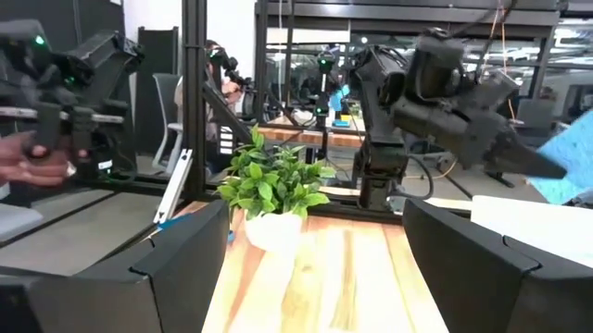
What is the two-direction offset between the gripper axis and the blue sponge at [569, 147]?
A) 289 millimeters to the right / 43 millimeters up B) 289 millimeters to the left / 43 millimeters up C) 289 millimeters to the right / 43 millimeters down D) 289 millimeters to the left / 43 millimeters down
C)
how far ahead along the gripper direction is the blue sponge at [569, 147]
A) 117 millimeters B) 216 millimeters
B)
